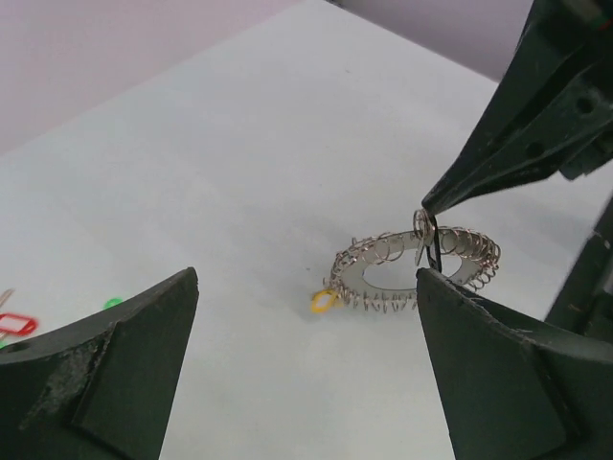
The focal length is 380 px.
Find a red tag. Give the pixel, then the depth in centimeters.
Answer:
[15,326], 40.1 centimeters

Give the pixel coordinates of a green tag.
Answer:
(113, 303)

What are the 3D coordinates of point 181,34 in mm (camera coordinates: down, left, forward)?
(-346, 223, 645)

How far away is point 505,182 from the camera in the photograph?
0.232 metres

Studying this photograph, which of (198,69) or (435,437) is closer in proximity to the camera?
(435,437)

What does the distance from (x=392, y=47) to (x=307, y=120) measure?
279 millimetres

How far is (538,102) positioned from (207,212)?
40.8cm

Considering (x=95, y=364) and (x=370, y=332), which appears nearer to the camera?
(x=95, y=364)

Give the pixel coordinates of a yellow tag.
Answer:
(325, 302)

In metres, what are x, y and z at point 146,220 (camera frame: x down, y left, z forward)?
(-0.016, 0.214, 0.488)

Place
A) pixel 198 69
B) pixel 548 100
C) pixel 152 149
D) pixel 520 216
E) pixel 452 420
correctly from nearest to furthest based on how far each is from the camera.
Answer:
pixel 452 420 → pixel 548 100 → pixel 520 216 → pixel 152 149 → pixel 198 69

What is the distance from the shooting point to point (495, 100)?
0.192 m

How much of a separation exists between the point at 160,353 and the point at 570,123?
0.191 meters

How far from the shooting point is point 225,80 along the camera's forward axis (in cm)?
65.3

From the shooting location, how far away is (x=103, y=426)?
0.082 m

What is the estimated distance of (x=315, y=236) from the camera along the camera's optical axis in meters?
0.485

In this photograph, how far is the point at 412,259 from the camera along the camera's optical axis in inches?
18.48

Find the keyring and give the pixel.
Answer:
[384,278]

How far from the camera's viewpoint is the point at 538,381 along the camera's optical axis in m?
0.071

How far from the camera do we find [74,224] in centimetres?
48.1

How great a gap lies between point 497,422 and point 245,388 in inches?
13.14
